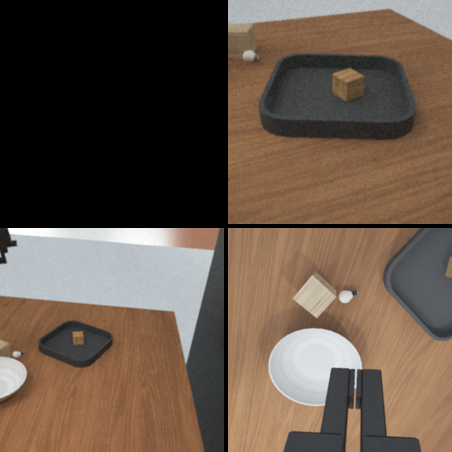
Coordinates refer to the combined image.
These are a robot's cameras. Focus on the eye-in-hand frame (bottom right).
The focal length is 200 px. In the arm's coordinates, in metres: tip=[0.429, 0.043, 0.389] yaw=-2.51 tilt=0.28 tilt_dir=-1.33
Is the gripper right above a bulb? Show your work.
Bulb: pixel (347, 295)
Where the gripper would land: (342, 280)
Offset right in the picture ≈ 0.010 m
Offset up in the picture ≈ -0.026 m
Picture right, in the arm's axes = (cos(yaw), sin(yaw)) = (cos(-2.51), sin(-2.51)) = (-0.807, -0.590)
Picture up, in the arm's axes = (-sin(yaw), cos(yaw)) = (0.590, -0.807)
Move = offset right × picture right + offset up × picture up = 0.010 × (-0.807, -0.590) + (-0.026) × (0.590, -0.807) = (-0.023, 0.015) m
New position = tip + move = (0.429, 0.043) + (-0.023, 0.015) = (0.406, 0.058) m
Length of the move = √((-0.023)² + 0.015²) = 0.027 m
Lined up (within 0.02 m)? 0.027 ≥ 0.02, so no
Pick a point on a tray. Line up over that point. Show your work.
Tray: pixel (443, 292)
Where the gripper would land: (342, 280)
Offset right in the picture ≈ 0.213 m
Offset up in the picture ≈ -0.022 m
Picture right, in the arm's axes = (cos(yaw), sin(yaw)) = (cos(-2.51), sin(-2.51)) = (-0.807, -0.590)
Picture up, in the arm's axes = (-sin(yaw), cos(yaw)) = (0.590, -0.807)
Move = offset right × picture right + offset up × picture up = 0.213 × (-0.807, -0.590) + (-0.022) × (0.590, -0.807) = (-0.185, -0.108) m
New position = tip + move = (0.429, 0.043) + (-0.185, -0.108) = (0.244, -0.065) m
Length of the move = √((-0.185)² + (-0.108)²) = 0.214 m
Lined up before moving (within 0.02 m)? 0.214 ≥ 0.02, so no
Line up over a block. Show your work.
Block: pixel (315, 295)
Where the gripper would land: (342, 280)
Offset right in the picture ≈ -0.047 m
Offset up in the picture ≈ -0.018 m
Picture right, in the arm's axes = (cos(yaw), sin(yaw)) = (cos(-2.51), sin(-2.51)) = (-0.807, -0.590)
Picture up, in the arm's axes = (-sin(yaw), cos(yaw)) = (0.590, -0.807)
Move = offset right × picture right + offset up × picture up = -0.047 × (-0.807, -0.590) + (-0.018) × (0.590, -0.807) = (0.027, 0.042) m
New position = tip + move = (0.429, 0.043) + (0.027, 0.042) = (0.456, 0.085) m
Length of the move = √(0.027² + 0.042²) = 0.050 m
Lined up before moving (within 0.02 m)? 0.050 ≥ 0.02, so no
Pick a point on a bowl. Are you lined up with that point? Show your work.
Bowl: pixel (310, 364)
Where the gripper would land: (342, 280)
Offset right in the picture ≈ -0.072 m
Offset up in the picture ≈ -0.191 m
Picture right, in the arm's axes = (cos(yaw), sin(yaw)) = (cos(-2.51), sin(-2.51)) = (-0.807, -0.590)
Picture up, in the arm's axes = (-sin(yaw), cos(yaw)) = (0.590, -0.807)
Move = offset right × picture right + offset up × picture up = -0.072 × (-0.807, -0.590) + (-0.191) × (0.590, -0.807) = (-0.055, 0.197) m
New position = tip + move = (0.429, 0.043) + (-0.055, 0.197) = (0.374, 0.240) m
Length of the move = √((-0.055)² + 0.197²) = 0.205 m
Lined up (within 0.02 m)? 0.205 ≥ 0.02, so no
